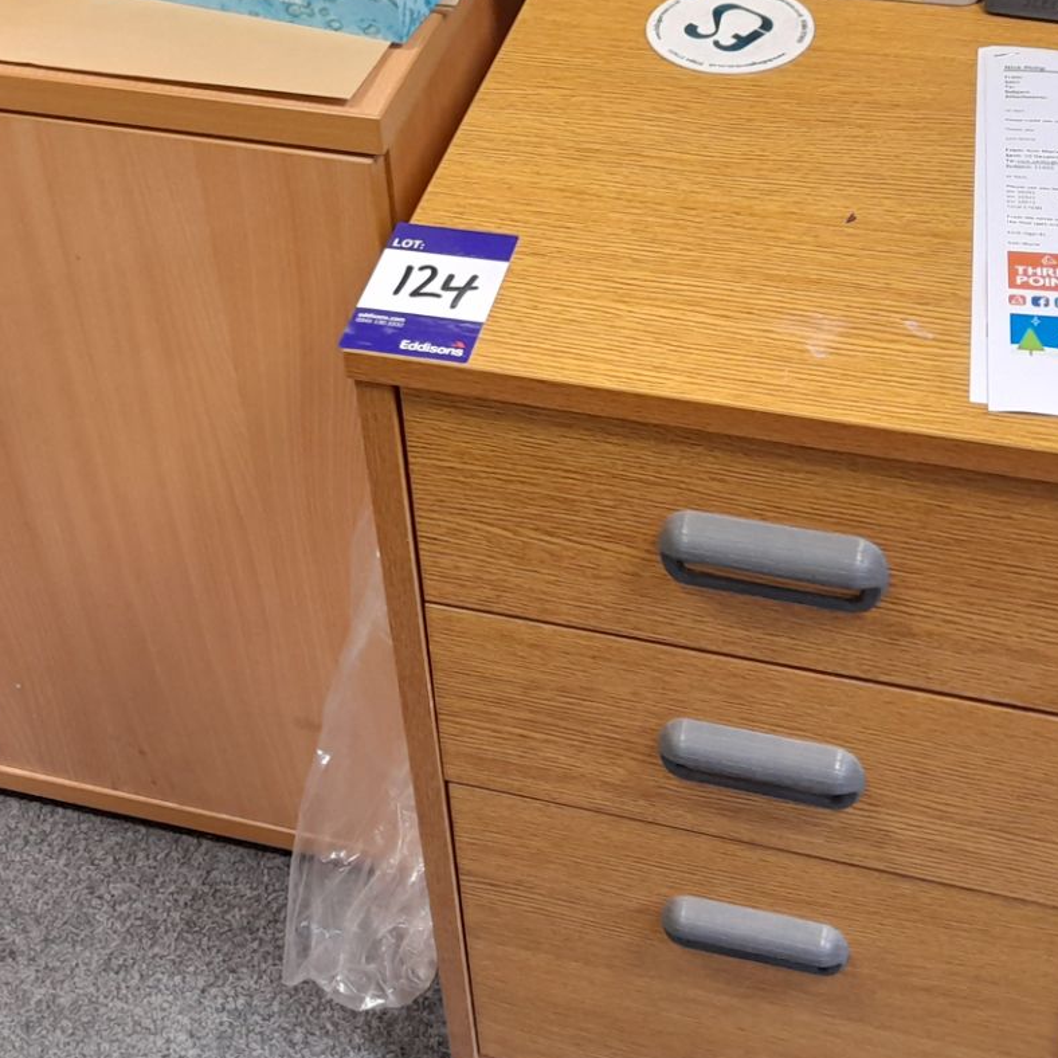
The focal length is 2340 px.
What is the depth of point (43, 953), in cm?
160.5
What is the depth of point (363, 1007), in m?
1.553
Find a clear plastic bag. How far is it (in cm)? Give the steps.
Location: (359, 831)
Edge pixels: (359, 1011), (364, 516)
Size in pixels = sqrt((364 - 359)**2 + (1011 - 516)**2) = 495 px
True size ~ 32.2 cm
Distance from the camera = focal length * true size / size in pixels = 2340 * 32.2 / 495 = 152.2 cm
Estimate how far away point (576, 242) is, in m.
1.133
